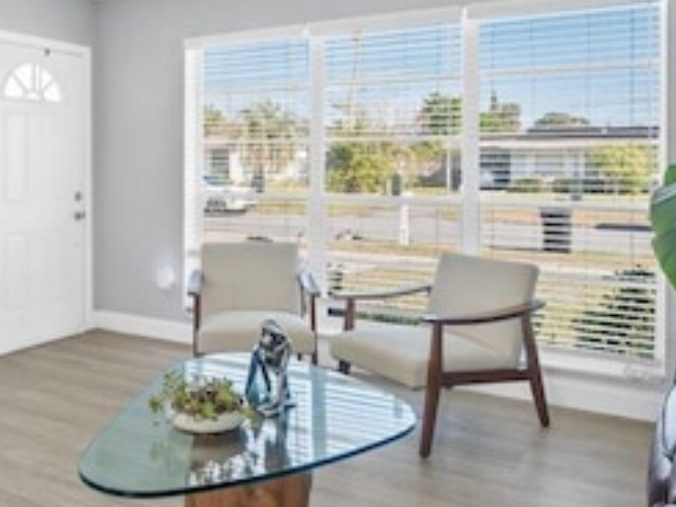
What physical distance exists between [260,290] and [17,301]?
1844 mm

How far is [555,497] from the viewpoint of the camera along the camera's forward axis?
3.06 m

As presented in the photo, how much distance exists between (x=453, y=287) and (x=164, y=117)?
2.50 metres

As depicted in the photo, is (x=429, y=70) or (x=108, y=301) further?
(x=108, y=301)

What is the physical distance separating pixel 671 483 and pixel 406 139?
280 cm

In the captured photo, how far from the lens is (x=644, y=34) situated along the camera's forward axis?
3880 mm

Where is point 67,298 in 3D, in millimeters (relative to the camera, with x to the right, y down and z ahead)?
(-2039, 324, 5144)

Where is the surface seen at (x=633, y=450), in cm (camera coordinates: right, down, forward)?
(127, 85, 359)

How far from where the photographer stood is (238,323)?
366 centimetres

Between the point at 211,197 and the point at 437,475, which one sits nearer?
the point at 437,475

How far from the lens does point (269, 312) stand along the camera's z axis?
4038 mm

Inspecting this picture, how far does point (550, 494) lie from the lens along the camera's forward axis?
10.1 ft

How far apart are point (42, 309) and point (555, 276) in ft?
11.0

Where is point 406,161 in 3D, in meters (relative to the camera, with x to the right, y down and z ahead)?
(0.38, -0.59, 4.44)

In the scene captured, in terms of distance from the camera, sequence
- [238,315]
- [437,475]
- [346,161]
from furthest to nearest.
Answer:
[346,161] → [238,315] → [437,475]

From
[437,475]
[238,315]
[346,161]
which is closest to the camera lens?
[437,475]

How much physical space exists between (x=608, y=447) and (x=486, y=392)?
0.81 meters

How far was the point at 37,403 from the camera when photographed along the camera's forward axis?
3.74 metres

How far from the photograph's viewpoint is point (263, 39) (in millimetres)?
4715

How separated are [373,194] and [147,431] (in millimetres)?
2567

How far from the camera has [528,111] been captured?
4.12 meters

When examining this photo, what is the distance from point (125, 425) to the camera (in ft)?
7.71
